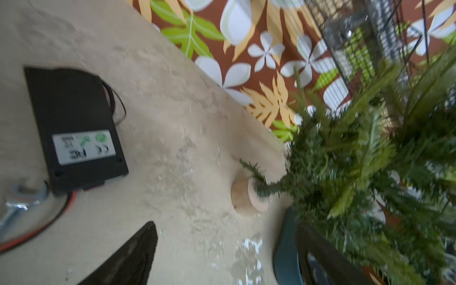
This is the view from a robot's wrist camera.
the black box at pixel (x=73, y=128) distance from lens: 7 inches
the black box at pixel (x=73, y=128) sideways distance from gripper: 7 inches left
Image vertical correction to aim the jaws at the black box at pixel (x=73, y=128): up
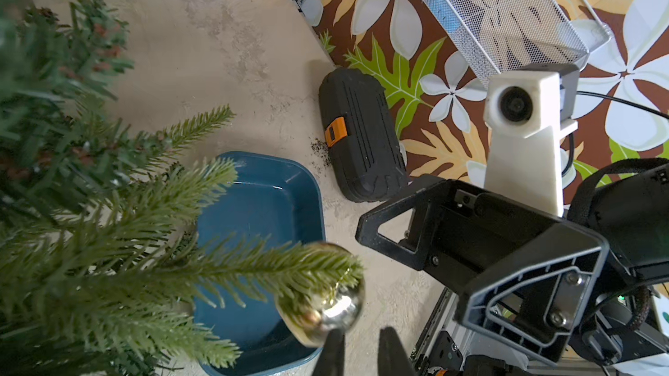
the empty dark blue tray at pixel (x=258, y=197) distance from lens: 18 inches
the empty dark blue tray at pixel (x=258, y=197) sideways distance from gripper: 6 inches left
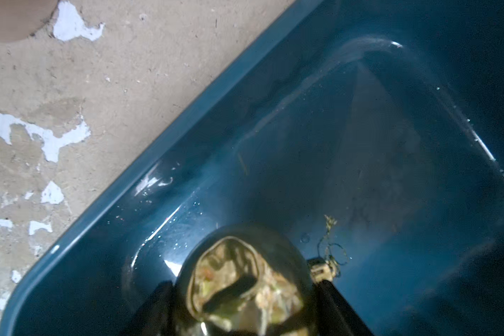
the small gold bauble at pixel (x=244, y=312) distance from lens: 3 inches
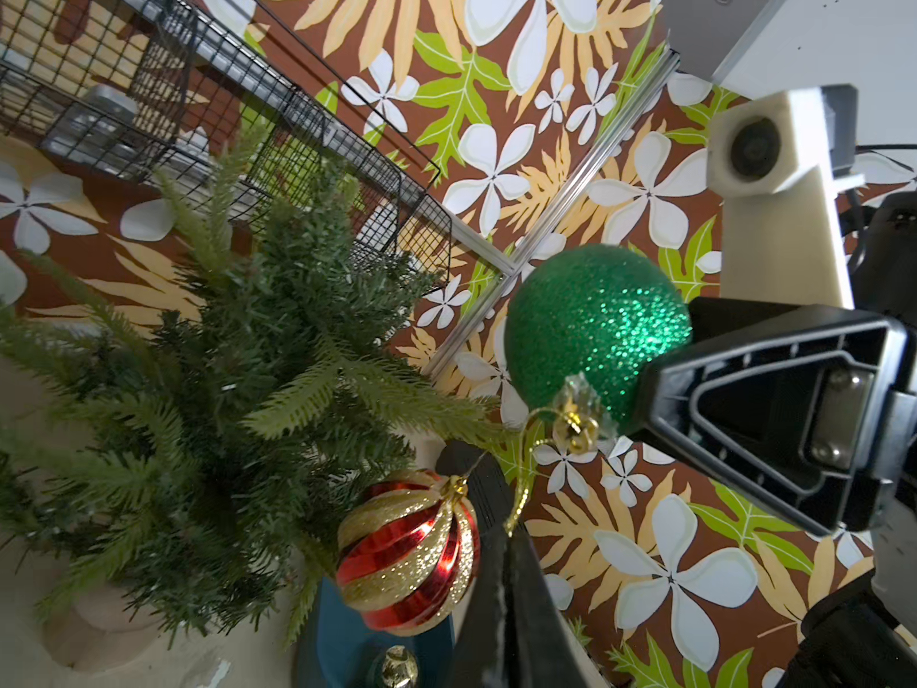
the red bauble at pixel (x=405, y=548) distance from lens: 7 inches
